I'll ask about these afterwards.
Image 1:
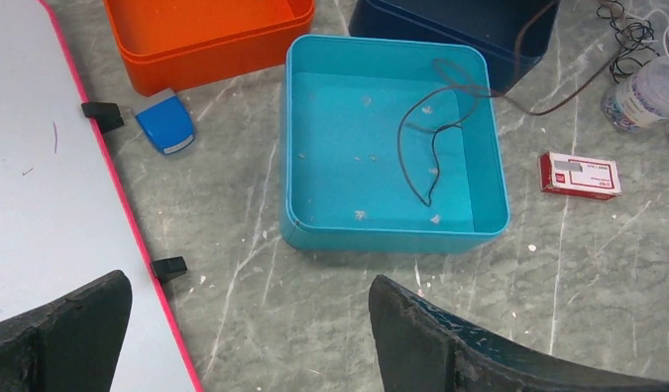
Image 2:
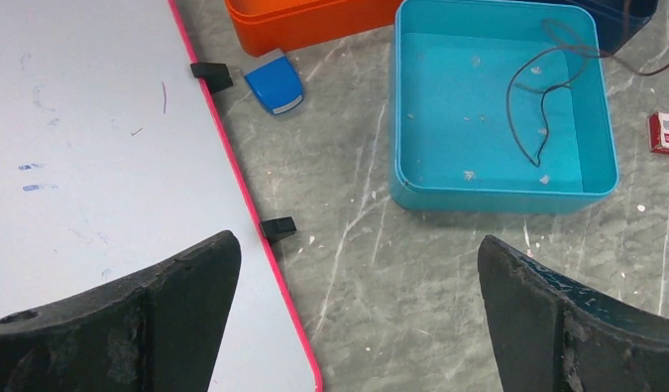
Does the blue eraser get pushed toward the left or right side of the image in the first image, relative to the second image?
left
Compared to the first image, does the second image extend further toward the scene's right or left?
left
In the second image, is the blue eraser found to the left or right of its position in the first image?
right
